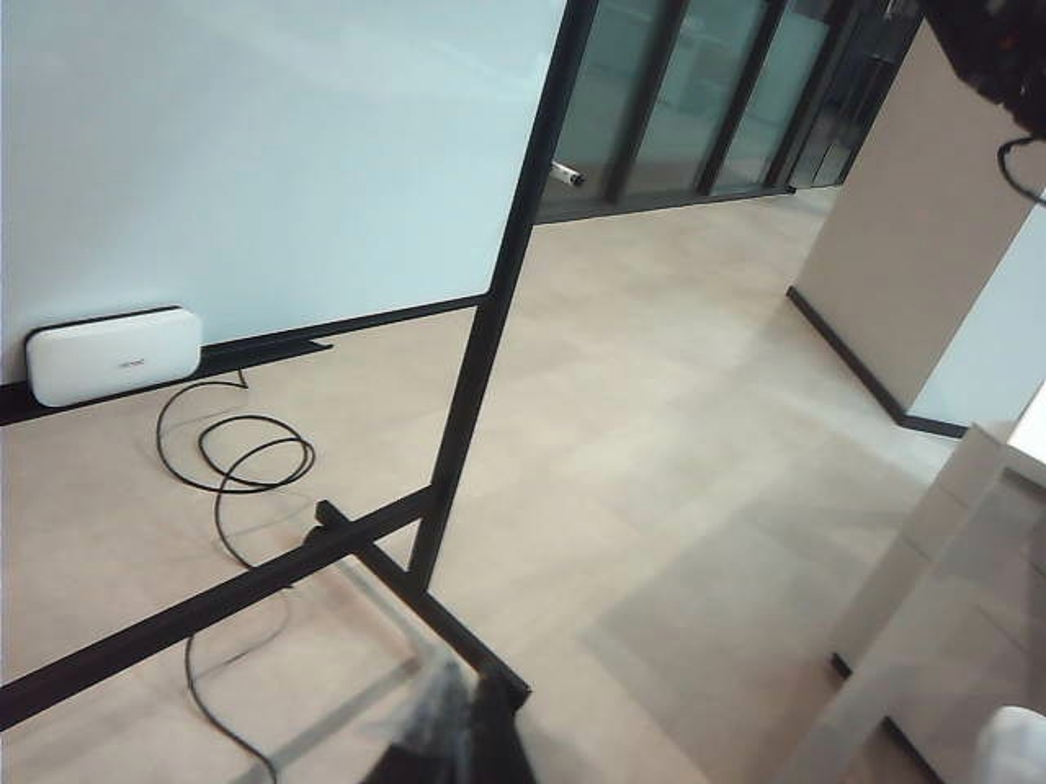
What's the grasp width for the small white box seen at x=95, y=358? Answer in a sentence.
The real width of the small white box seen at x=95, y=358 is roughly 0.060 metres.
